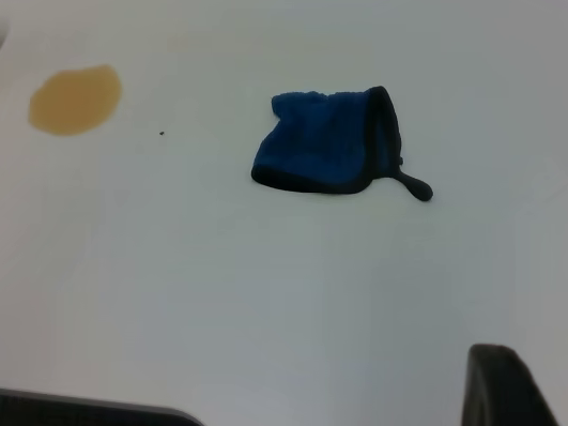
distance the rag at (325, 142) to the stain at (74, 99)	0.242 m
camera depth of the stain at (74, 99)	0.620 m
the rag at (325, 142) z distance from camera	0.579 m
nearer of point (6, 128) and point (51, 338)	Point (51, 338)
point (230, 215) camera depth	0.547 m
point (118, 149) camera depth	0.586 m
